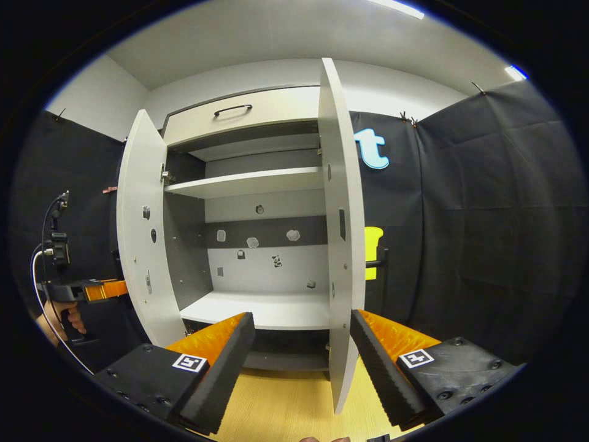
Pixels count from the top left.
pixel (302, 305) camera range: 519 mm
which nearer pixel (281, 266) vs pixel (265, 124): pixel (265, 124)
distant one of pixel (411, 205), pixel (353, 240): pixel (411, 205)
